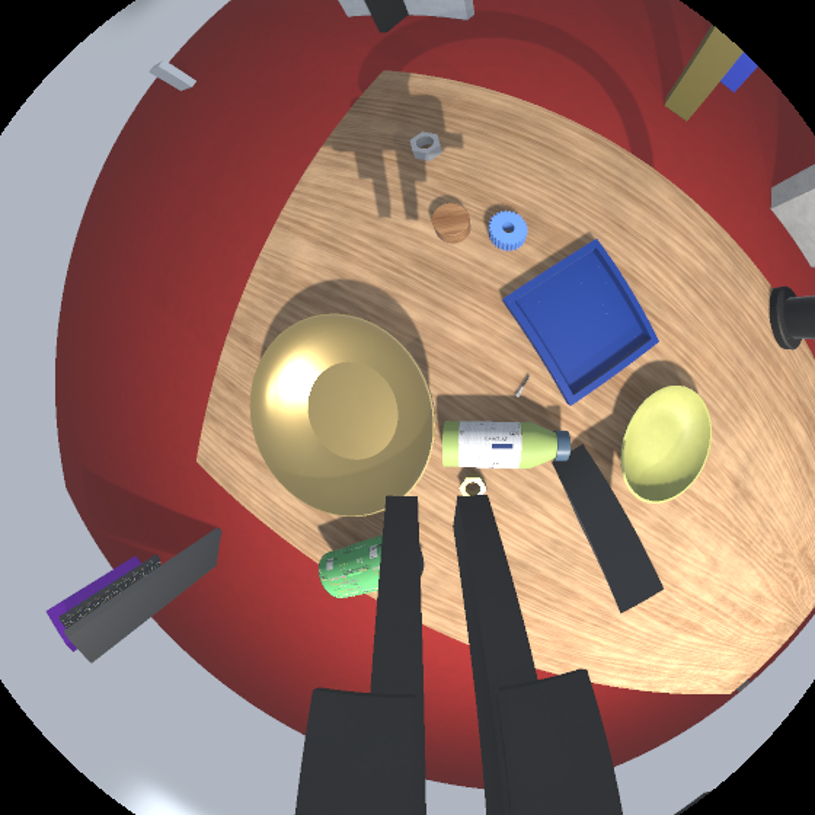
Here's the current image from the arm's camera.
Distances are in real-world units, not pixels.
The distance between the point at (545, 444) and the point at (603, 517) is 9.0 centimeters.
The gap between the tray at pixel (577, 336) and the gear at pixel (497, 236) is 3.6 centimeters.
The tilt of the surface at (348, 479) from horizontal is 34 deg.
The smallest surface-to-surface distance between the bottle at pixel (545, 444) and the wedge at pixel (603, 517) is 1.4 centimeters.
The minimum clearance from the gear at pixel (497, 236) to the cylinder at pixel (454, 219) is 1.9 centimeters.
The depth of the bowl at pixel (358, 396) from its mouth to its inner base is 5.2 centimeters.
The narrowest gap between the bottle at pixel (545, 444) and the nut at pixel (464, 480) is 1.8 centimeters.
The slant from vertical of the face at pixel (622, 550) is 31 deg.
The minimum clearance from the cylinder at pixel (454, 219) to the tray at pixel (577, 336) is 7.6 centimeters.
